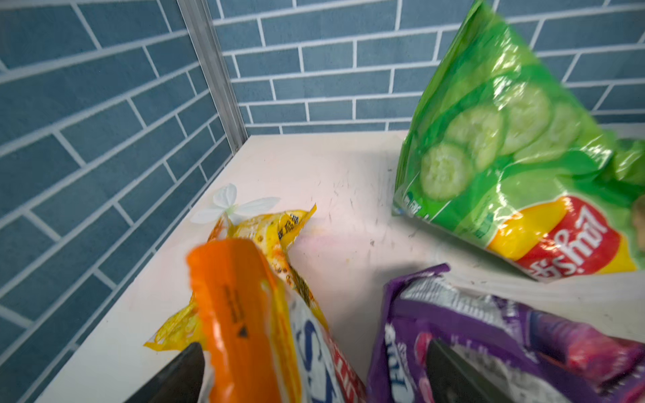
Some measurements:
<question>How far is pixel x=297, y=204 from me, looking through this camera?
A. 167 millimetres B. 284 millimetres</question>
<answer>B.</answer>
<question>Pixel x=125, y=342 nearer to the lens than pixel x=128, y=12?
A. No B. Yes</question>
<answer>B.</answer>
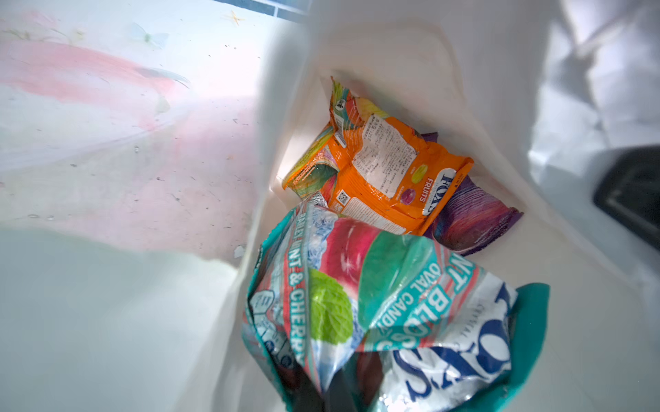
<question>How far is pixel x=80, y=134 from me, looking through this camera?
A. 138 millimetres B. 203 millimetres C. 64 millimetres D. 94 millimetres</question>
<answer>B.</answer>
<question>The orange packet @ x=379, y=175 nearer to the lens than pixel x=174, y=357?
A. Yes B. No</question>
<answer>B.</answer>
